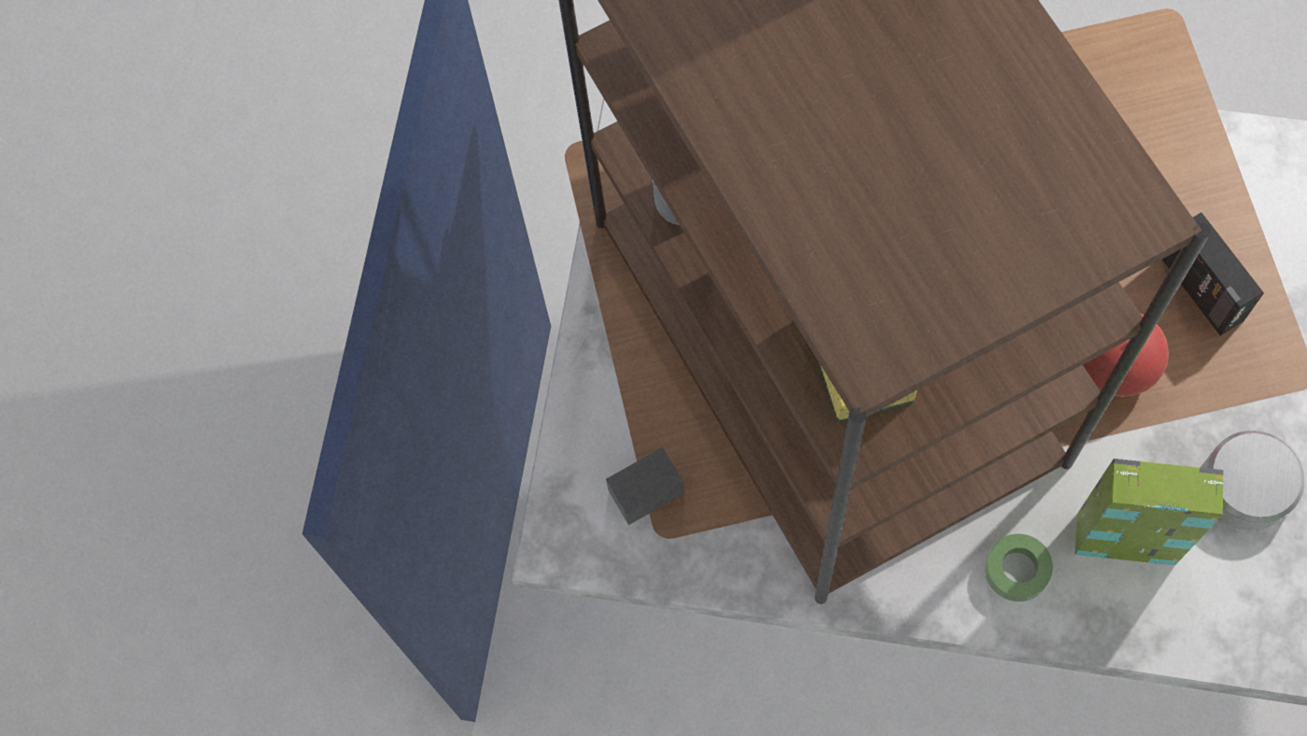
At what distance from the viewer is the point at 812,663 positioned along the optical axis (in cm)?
256.8

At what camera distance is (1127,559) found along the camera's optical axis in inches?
66.11

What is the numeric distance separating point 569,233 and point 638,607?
57.5cm

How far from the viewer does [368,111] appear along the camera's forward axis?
9.447 ft

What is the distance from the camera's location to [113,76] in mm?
2918

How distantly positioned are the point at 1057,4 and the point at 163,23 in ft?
4.560

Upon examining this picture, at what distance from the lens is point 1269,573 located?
1.673 meters

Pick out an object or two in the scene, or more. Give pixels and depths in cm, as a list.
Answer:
- block (645, 486): 168.1 cm

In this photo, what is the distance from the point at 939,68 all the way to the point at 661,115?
0.263 meters

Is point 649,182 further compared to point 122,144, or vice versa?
point 122,144

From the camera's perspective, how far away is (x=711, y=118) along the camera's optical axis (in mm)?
1260

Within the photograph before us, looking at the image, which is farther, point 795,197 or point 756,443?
point 756,443

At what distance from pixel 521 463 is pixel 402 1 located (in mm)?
794

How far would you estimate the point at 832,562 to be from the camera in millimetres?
1534

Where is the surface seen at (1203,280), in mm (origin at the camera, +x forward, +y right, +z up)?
(1718, 503, 80)

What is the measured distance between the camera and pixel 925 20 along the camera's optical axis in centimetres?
127.9

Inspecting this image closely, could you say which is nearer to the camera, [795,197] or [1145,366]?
[795,197]

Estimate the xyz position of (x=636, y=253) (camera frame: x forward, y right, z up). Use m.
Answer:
(1.783, -0.016, 0.108)
